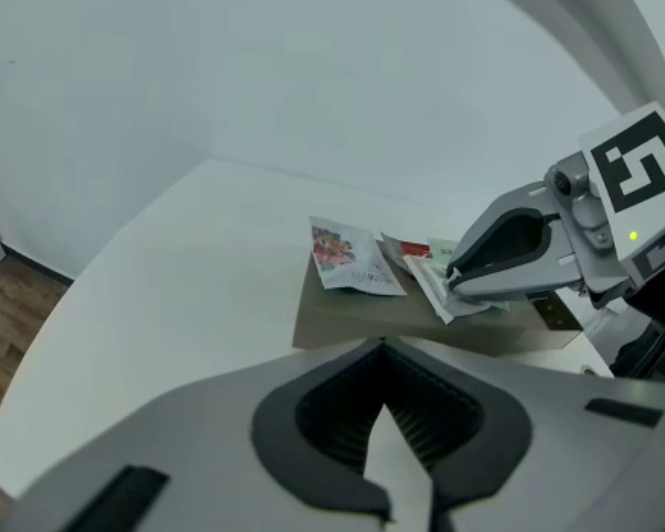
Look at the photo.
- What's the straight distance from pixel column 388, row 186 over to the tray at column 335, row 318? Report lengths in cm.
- 44.6 cm or so.
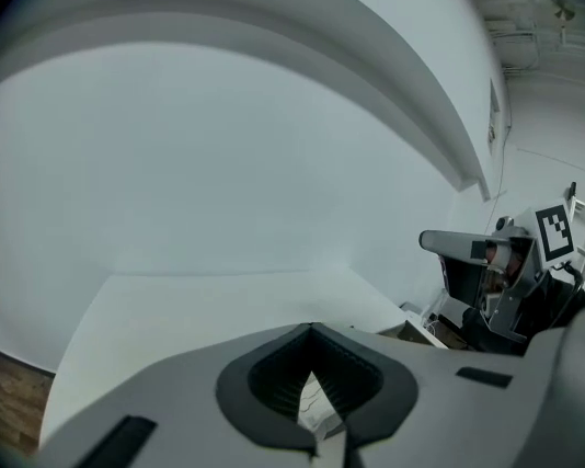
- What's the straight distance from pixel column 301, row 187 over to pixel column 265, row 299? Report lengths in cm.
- 31.3 cm or so.
